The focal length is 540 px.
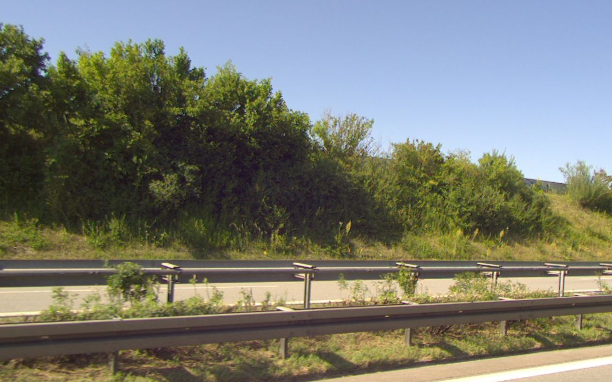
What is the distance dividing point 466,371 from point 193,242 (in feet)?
57.5

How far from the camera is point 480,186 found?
35.6 meters

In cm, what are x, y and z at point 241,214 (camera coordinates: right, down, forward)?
(-303, 105, 2527)

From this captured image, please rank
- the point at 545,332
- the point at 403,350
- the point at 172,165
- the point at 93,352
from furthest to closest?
the point at 172,165, the point at 545,332, the point at 403,350, the point at 93,352

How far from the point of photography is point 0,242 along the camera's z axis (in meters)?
19.1

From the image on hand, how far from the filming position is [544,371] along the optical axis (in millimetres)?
6705

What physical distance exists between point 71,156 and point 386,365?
1941 centimetres

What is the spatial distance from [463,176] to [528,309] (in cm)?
2632

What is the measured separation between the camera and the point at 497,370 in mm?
6661

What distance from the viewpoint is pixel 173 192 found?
22.9 meters

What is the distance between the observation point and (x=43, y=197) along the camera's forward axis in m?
21.8

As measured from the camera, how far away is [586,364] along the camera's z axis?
713 centimetres

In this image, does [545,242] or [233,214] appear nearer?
[233,214]

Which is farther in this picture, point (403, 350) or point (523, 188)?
point (523, 188)

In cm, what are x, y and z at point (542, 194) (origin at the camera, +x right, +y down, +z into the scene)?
(1736, 26, 4011)

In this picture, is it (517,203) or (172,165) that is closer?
(172,165)

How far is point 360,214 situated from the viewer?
29.6 metres

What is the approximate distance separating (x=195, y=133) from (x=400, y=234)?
12578mm

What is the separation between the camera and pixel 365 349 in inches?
273

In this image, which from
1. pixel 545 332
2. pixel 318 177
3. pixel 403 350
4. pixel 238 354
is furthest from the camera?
pixel 318 177

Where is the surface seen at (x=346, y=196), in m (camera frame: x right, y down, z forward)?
(2.22, 0.32, 30.02)

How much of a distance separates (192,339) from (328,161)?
23.8 m

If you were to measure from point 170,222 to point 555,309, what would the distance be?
17.8 m
